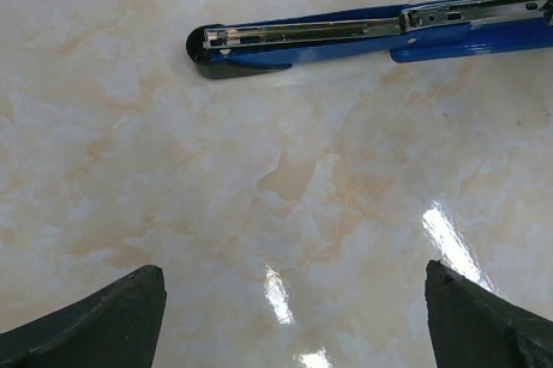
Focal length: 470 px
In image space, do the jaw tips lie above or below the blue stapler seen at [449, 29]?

Below.

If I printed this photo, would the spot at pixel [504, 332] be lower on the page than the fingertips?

Yes.

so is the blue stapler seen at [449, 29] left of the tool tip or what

No.

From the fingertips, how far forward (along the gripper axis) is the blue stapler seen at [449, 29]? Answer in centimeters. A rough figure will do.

21 cm.

